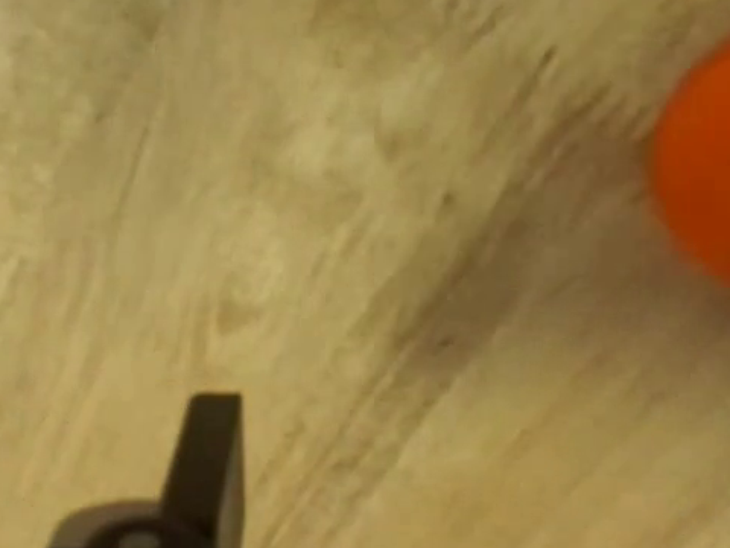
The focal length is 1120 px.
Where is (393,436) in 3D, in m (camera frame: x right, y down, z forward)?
(0.005, 0.028, 0.191)

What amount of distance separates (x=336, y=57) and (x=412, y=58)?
0.038 ft

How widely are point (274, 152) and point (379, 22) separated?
0.087 feet

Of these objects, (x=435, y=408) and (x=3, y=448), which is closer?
(x=435, y=408)

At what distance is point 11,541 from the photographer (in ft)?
0.710

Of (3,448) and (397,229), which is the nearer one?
(397,229)

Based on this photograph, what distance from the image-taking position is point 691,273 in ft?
0.559

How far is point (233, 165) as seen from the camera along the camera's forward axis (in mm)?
180

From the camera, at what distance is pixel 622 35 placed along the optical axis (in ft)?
0.527

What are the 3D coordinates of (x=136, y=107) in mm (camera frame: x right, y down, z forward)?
(-37, -27, 179)

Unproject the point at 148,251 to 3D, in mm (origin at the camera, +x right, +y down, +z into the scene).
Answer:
(-37, -4, 188)

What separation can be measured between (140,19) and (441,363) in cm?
7.3

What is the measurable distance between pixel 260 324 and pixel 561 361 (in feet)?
0.165

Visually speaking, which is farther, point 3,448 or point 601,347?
point 3,448

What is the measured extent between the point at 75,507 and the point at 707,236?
126mm

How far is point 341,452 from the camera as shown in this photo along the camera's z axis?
0.636ft

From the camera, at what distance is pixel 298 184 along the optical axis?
0.178m

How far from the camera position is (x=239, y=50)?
0.567ft

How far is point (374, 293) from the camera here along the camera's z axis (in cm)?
18.2

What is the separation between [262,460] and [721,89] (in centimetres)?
9.9

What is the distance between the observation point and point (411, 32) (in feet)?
0.546
